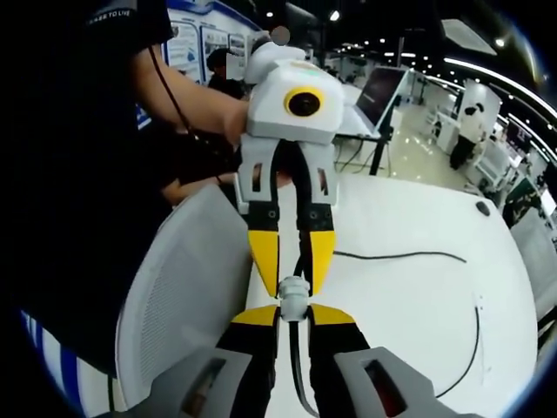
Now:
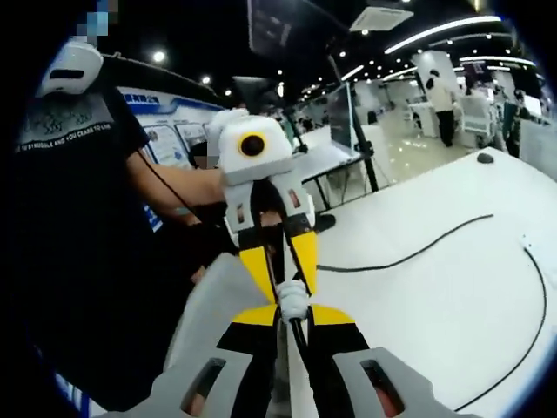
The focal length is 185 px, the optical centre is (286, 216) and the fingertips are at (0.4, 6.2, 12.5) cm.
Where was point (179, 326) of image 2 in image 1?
[149, 253]
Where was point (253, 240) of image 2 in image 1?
[266, 218]
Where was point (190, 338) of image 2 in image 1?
[158, 270]
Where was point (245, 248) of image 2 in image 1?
[256, 229]
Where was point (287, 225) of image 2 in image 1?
[308, 213]
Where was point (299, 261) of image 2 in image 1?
[312, 260]
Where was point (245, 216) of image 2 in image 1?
[263, 184]
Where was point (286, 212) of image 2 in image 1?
[311, 197]
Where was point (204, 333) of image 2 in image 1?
[173, 266]
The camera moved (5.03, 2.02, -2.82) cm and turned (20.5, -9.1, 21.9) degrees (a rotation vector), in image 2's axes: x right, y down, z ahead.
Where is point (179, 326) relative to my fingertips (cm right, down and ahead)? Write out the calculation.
In image 1: (149, 253)
Lens distortion: too large to triangulate
Estimated depth ~ 20.9 cm
Right of the camera ~ -16.3 cm
Down from the camera ~ 16.9 cm
From the fingertips = (right, down, depth) - fingertips = (-16.3, 16.9, 20.9) - (0.4, 6.2, 12.5) = (-16.7, 10.7, 8.4) cm
Between the fingers? no
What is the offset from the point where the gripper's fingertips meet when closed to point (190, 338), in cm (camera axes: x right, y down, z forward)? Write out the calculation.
In image 1: (158, 270)
Lens distortion: too large to triangulate
Estimated depth ~ 20.7 cm
Right of the camera ~ -14.7 cm
Down from the camera ~ 18.6 cm
From the fingertips = (right, down, depth) - fingertips = (-14.7, 18.6, 20.7) - (0.4, 6.2, 12.5) = (-15.1, 12.4, 8.2) cm
Between the fingers? no
